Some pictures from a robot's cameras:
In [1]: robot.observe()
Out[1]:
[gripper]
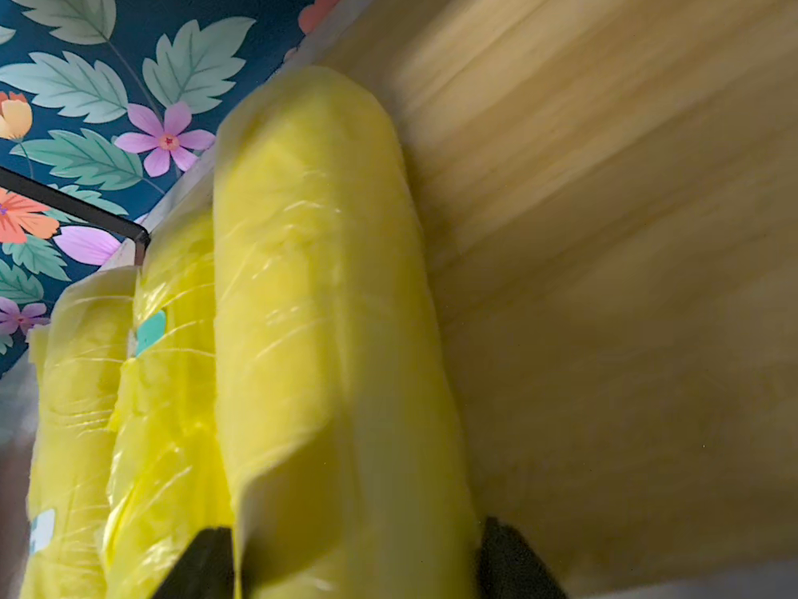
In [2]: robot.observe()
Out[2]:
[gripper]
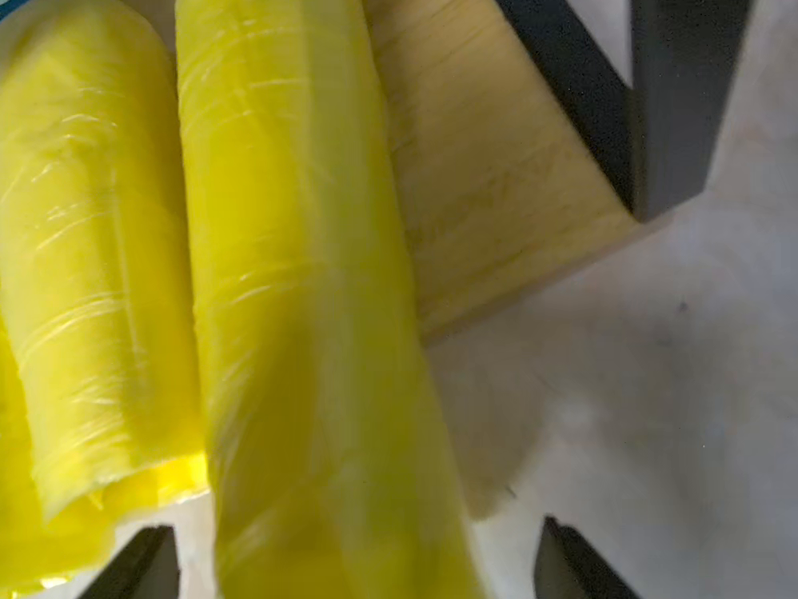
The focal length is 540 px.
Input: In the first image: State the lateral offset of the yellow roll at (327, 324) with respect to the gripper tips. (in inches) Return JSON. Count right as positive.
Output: {"right_in": -0.3}
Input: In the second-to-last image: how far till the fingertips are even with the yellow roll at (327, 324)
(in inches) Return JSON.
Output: {"value_in": 1.0}
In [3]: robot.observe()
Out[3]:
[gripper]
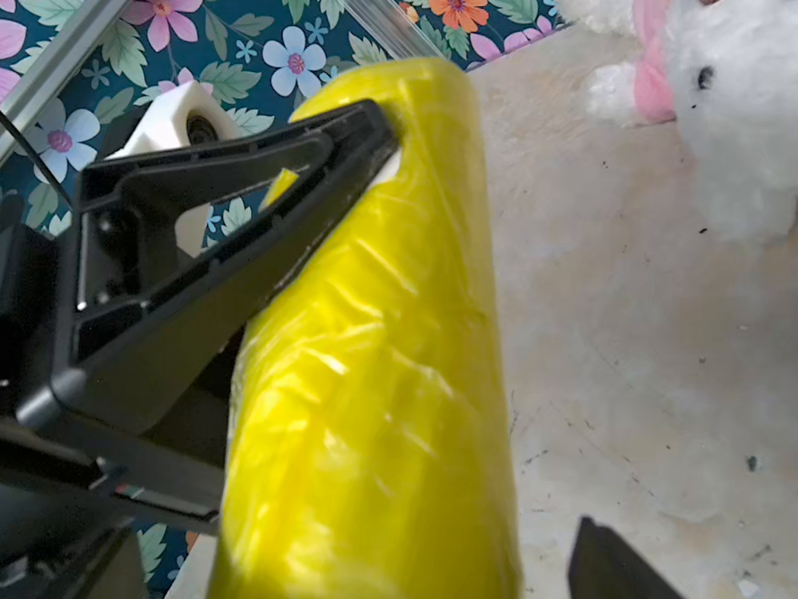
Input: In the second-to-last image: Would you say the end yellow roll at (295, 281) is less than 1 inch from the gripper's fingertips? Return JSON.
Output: {"value": false}
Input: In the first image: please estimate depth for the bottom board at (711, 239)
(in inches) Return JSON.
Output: {"value_in": 4.1}
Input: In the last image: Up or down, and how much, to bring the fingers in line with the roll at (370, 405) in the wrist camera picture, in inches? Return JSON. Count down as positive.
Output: {"down_in": -1.0}
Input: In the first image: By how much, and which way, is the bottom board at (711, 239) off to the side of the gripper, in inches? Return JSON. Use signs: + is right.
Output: {"right_in": 2.6}
